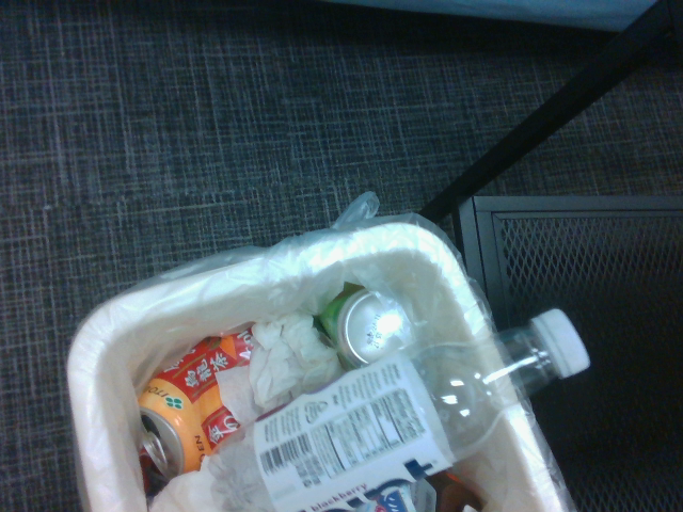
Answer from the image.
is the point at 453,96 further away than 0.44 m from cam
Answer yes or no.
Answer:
Yes.
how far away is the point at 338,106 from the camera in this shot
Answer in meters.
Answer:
0.759 m.
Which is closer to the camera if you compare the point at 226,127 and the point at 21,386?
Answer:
The point at 21,386.
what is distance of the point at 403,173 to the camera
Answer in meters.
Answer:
0.760 m.
